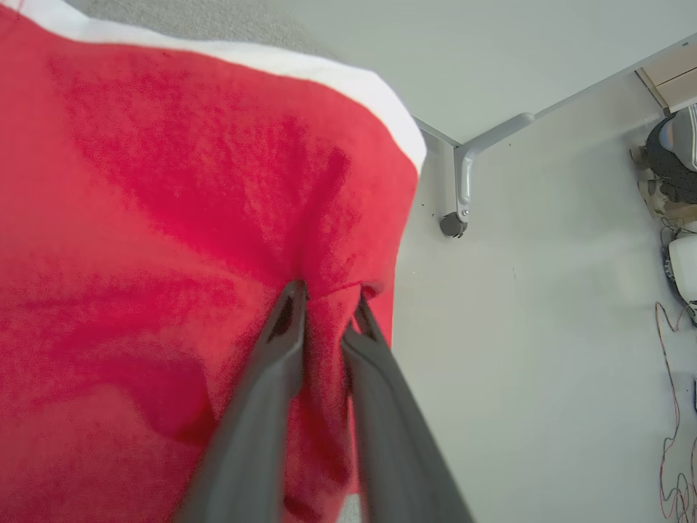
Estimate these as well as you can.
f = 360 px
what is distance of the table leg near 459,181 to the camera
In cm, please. Estimated at 90.1 cm.
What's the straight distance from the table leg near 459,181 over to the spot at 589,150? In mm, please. approx 1337 mm
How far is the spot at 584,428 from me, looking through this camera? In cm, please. 119.0 cm or so.
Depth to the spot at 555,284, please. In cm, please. Approximately 126.7 cm.
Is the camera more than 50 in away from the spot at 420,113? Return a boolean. false
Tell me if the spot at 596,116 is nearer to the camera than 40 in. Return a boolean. false
